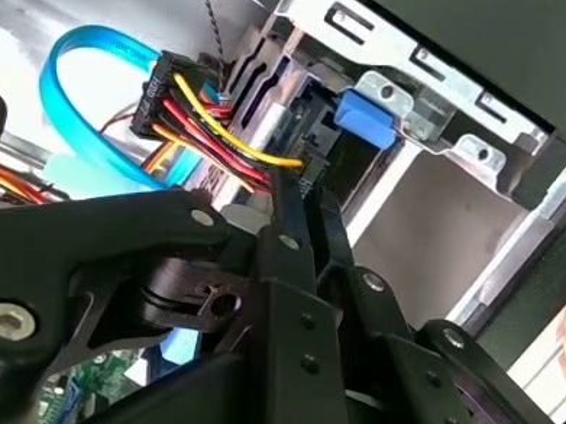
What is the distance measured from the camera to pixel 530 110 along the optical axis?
0.493 ft

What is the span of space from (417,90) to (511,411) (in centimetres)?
8.9

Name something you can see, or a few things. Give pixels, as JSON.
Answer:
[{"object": "blue data cable", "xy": [55, 97]}]

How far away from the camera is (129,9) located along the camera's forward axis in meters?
0.282

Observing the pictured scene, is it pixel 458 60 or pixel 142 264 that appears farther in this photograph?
pixel 458 60

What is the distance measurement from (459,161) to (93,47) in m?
0.116

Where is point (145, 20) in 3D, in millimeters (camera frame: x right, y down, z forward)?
(-68, -94, 285)

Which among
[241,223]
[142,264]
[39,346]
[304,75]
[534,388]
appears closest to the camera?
[39,346]

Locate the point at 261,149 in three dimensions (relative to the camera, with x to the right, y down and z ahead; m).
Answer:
(-0.007, -0.018, 0.168)

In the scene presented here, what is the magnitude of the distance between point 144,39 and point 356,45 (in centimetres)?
17.8

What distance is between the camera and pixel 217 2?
287mm

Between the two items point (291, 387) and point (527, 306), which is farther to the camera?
point (527, 306)

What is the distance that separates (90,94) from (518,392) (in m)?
0.253

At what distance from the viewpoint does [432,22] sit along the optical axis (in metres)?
0.137

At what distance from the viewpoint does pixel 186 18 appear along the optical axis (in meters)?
0.288

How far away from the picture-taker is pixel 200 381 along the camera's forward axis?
0.263 feet

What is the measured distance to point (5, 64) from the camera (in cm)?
28.3

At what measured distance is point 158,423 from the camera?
70 mm
